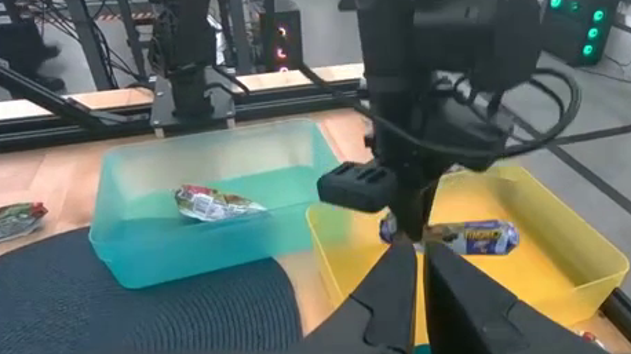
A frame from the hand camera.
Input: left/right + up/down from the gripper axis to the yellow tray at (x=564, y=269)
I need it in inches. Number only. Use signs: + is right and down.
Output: 7.4, 7.3
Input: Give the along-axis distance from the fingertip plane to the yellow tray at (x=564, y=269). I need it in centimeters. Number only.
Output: 31.0
